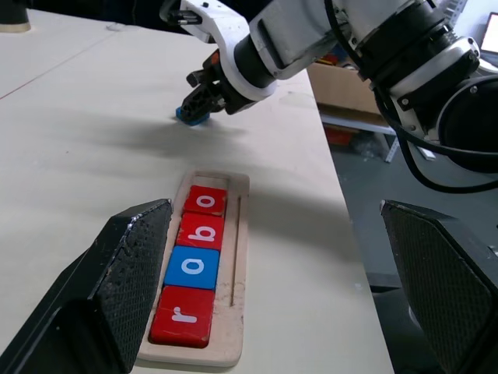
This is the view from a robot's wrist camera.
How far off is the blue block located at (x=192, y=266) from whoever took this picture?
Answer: Roughly 0.207 m.
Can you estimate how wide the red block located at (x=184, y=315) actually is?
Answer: Roughly 0.033 m.
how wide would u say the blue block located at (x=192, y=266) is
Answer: Roughly 0.033 m.
